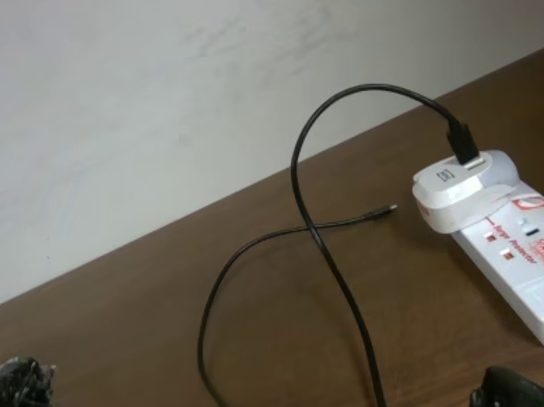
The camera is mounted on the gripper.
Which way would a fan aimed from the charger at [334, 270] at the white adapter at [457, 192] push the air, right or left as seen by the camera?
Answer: right
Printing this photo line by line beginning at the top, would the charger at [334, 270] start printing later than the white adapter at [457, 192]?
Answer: yes
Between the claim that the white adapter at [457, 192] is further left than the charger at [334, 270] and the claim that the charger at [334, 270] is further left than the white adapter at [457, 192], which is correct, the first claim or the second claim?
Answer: the second claim
